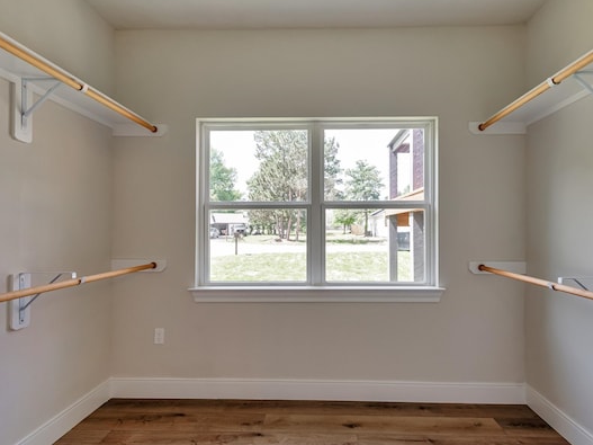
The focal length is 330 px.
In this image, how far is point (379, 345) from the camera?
2.16 m

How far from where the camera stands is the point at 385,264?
2286 millimetres

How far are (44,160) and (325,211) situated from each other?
164 centimetres

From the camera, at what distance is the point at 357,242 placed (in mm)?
2303

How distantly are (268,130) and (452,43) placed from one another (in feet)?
4.52

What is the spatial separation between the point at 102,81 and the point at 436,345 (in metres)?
2.79

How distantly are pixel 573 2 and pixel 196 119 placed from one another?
2.30 metres

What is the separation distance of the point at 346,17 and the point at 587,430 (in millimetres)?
2672

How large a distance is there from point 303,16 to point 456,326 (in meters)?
2.25

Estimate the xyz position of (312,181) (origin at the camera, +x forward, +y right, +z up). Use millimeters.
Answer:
(2296, 114, 288)

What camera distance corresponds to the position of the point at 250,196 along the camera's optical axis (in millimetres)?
2362

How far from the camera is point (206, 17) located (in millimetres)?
2101

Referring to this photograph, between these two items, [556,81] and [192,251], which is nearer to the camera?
[556,81]

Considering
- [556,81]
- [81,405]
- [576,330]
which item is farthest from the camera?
[81,405]

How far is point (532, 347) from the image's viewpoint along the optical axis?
6.69 ft

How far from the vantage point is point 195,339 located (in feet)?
7.32

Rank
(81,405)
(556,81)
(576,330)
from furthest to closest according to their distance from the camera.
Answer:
(81,405)
(576,330)
(556,81)

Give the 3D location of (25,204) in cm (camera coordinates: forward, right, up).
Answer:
(162, -131, 9)

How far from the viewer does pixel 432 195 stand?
7.32 feet

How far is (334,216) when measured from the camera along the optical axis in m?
2.32

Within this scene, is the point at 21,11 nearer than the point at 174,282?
Yes

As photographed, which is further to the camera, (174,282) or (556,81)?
(174,282)

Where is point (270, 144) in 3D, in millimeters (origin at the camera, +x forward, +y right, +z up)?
(2351, -184, 562)
